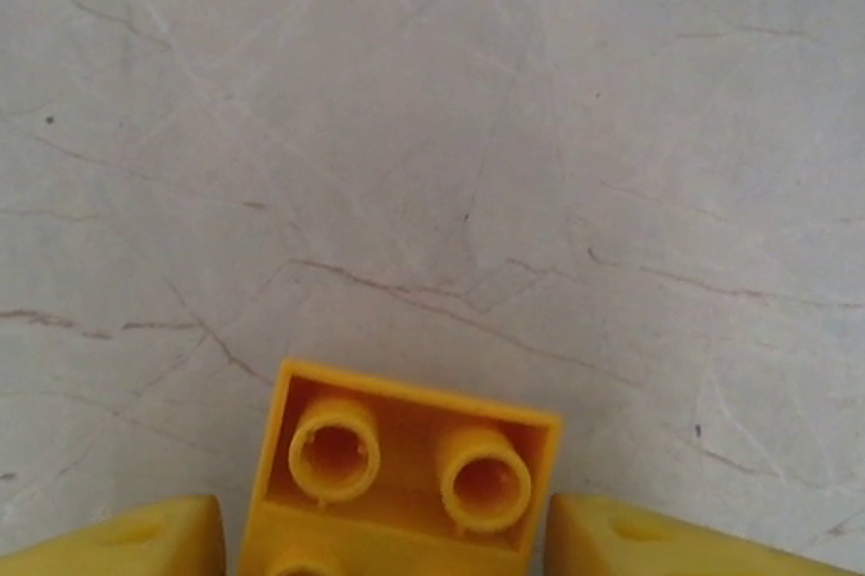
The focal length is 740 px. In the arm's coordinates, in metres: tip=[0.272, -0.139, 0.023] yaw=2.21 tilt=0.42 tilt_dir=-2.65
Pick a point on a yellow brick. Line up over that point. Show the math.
Yellow brick: pixel (397, 461)
Spot straight below the gripper: (382, 536)
Offset right in the picture: about 0.001 m
Offset up in the picture: about 0.013 m
Picture right, in the arm's axes = (cos(yaw), sin(yaw)) = (cos(2.21), sin(2.21)) = (-0.597, 0.803)
Picture up, in the arm's axes = (-sin(yaw), cos(yaw)) = (-0.803, -0.597)
Move = offset right * picture right + offset up * picture up = 0.001 * (-0.597, 0.803) + 0.013 * (-0.803, -0.597) = (-0.011, -0.007) m
Goal = tip + move = (0.272, -0.139) + (-0.011, -0.007) = (0.261, -0.146) m
Length of the move = sqrt((-0.011)^2 + (-0.007)^2) = 0.013 m
Already lined up (within 0.02 m)? 0.013 < 0.02, so yes
